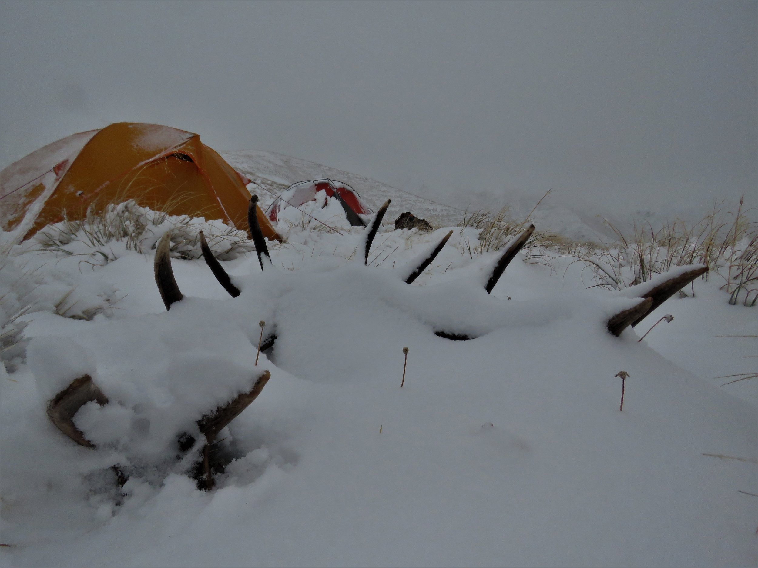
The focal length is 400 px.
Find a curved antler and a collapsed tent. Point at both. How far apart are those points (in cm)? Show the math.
Curved antler: at (669, 289), depth ≈ 72.4 cm
Collapsed tent: at (310, 195), depth ≈ 444.8 cm
Offset across the image ≈ 161.1 cm
Depth offset = 444.8 - 72.4 = 372.4 cm
Total distance = √(offset across the image² + depth offset²) = √(161.1² + 372.4²) = 405.8 cm
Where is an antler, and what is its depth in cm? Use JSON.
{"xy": [224, 420], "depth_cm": 57.1}
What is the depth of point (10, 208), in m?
2.10
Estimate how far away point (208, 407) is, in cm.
57.1
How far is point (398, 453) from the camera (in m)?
0.59
